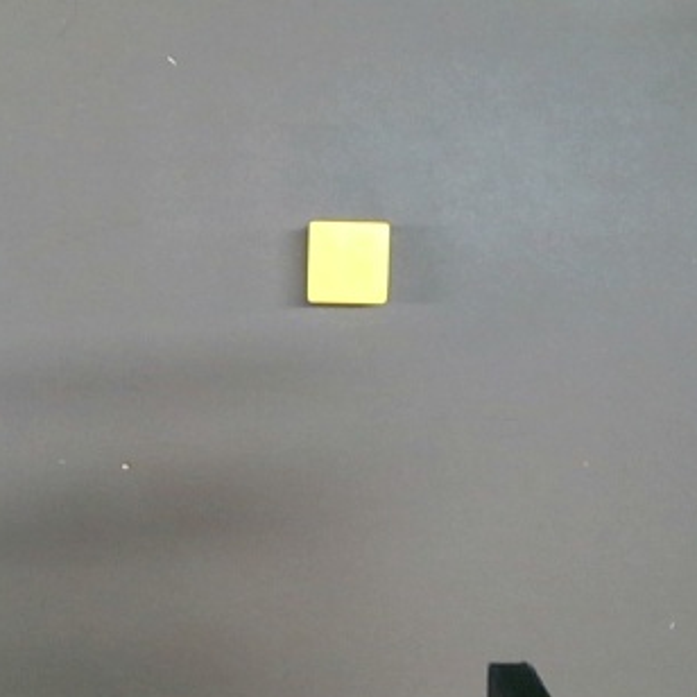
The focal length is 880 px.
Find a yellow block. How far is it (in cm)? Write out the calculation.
Location: (345, 247)
Edge pixels: (348, 222), (348, 304)
Size in the image = 304 - 222 = 82 px
True size: about 4.9 cm
Depth = focal length * true size / size in the image = 880 * 4.9 / 82 = 52.6 cm
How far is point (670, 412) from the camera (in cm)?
57.8
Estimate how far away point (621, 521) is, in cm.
58.9
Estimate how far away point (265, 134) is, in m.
0.576
